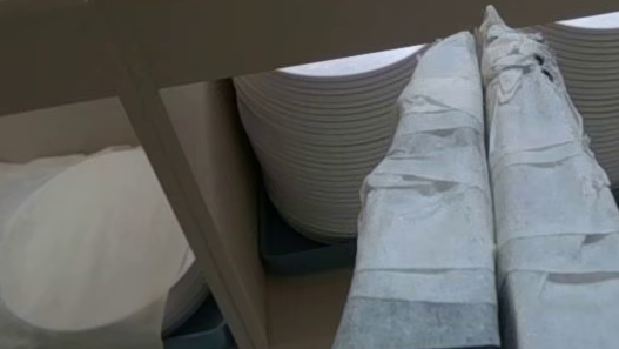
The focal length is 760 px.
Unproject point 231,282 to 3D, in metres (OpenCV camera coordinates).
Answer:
(-0.072, 0.104, 0.767)

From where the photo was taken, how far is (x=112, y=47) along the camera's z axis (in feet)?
1.737

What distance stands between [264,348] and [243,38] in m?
0.435

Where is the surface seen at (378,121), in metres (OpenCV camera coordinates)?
(0.071, -0.053, 0.751)

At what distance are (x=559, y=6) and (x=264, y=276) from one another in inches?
19.53

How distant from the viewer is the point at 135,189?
941 millimetres

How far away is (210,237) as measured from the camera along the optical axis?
713mm

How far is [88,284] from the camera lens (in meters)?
0.865

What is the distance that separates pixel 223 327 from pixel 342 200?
0.182 m

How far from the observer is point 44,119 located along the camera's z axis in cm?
100.0

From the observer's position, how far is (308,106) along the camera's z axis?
2.408 feet

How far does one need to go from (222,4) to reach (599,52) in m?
0.396

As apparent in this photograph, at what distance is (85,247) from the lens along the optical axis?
898mm

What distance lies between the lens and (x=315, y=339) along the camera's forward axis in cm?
85.9

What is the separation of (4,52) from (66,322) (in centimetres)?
39.6

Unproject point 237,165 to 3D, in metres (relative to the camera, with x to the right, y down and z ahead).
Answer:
(-0.072, -0.011, 0.815)

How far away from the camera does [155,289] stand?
840 millimetres
